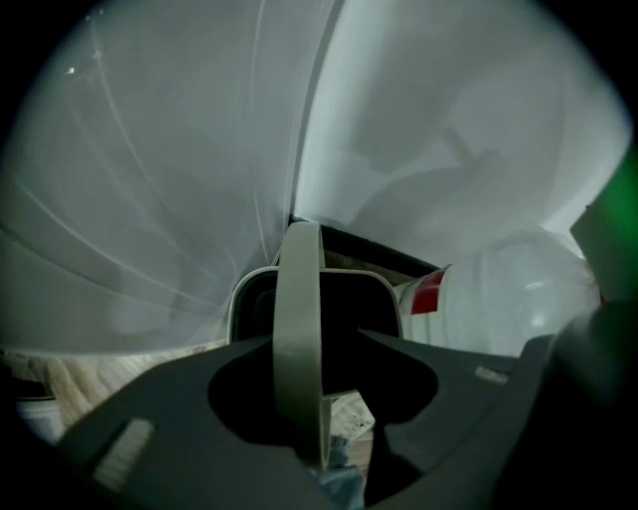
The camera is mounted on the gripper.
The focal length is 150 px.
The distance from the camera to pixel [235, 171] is 0.098 m.
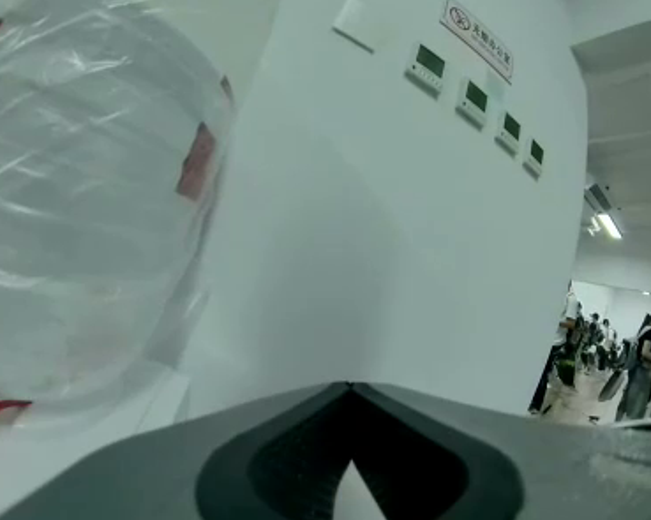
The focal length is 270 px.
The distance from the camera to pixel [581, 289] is 2.980 m.
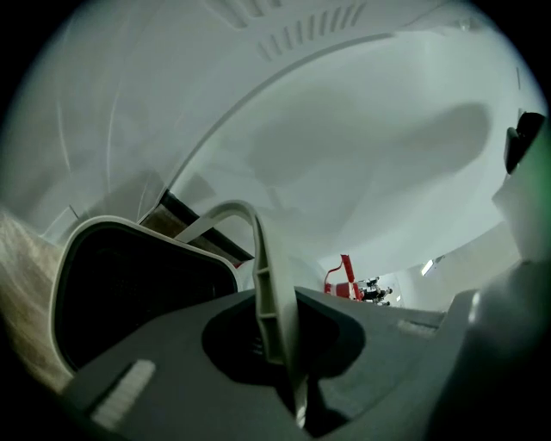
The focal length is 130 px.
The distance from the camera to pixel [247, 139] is 0.217 m.
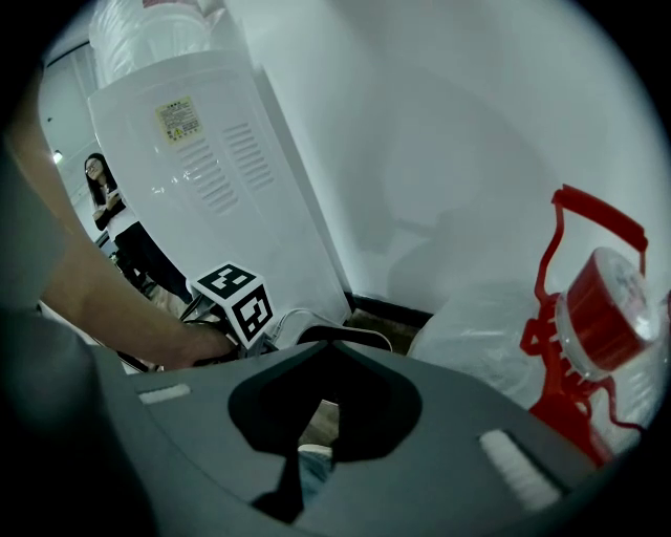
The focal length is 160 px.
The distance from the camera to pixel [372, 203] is 0.276 m.
